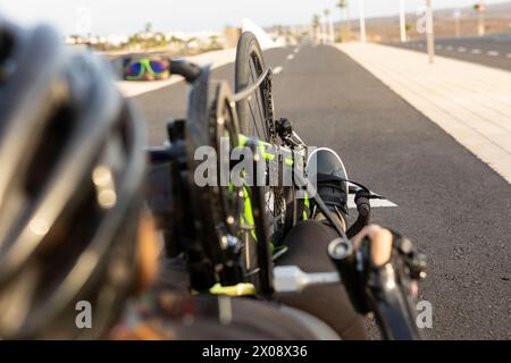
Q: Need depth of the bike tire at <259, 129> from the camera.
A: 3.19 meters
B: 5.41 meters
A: A
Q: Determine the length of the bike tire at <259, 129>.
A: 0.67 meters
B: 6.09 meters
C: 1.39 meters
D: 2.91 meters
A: A
